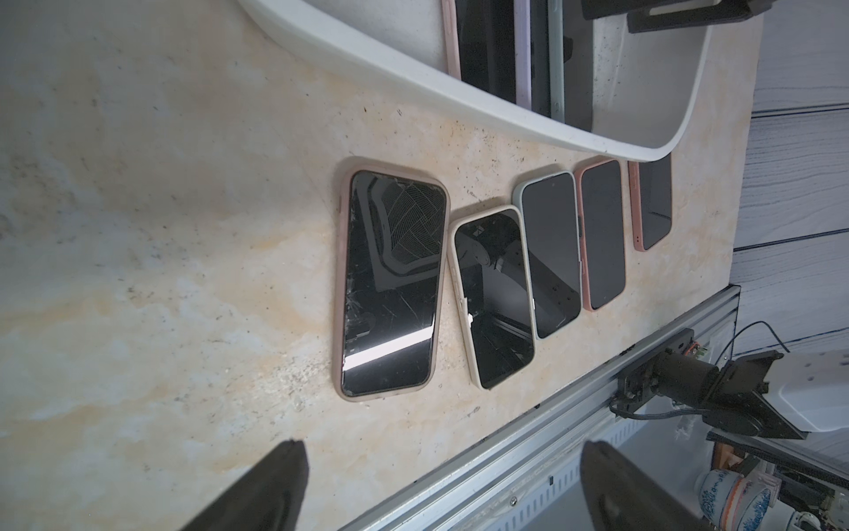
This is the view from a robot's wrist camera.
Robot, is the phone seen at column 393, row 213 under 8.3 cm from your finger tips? Nope.
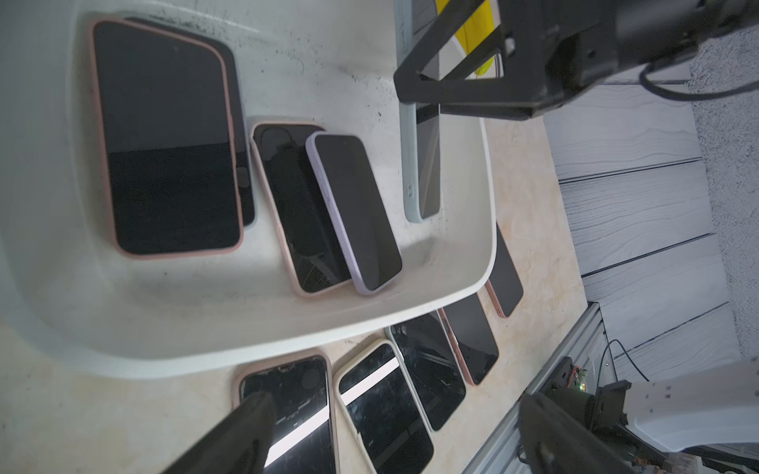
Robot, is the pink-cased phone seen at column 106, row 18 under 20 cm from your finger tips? Nope.
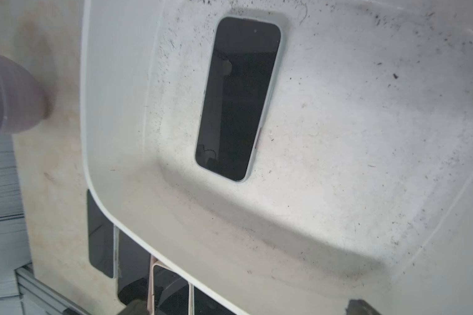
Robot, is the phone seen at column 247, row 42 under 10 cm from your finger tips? Nope.
